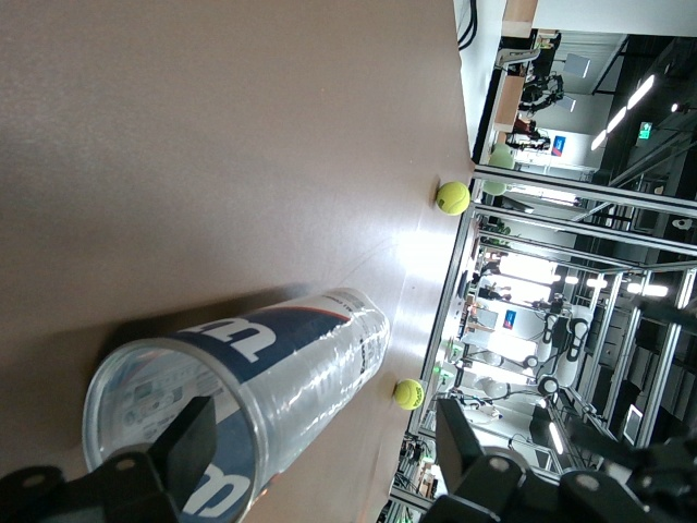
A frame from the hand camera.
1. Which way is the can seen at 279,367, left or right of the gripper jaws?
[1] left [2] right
1
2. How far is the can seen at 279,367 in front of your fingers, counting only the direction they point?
5 millimetres
